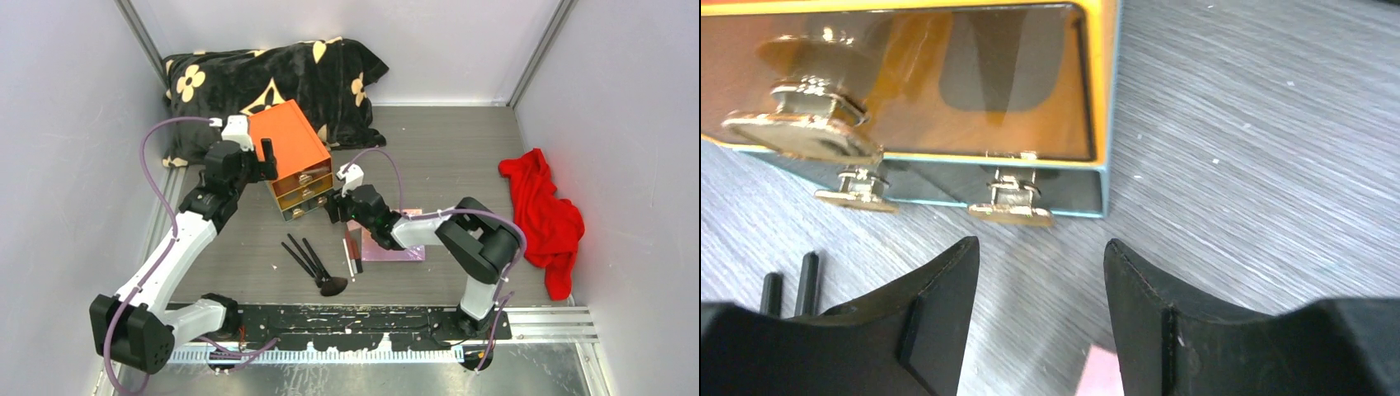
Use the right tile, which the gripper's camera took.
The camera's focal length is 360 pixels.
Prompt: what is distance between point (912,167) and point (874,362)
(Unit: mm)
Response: Approximately 94mm

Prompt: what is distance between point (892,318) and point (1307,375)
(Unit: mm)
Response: Approximately 65mm

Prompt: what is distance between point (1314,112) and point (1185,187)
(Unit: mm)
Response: Approximately 81mm

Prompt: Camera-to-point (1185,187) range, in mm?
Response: Approximately 190mm

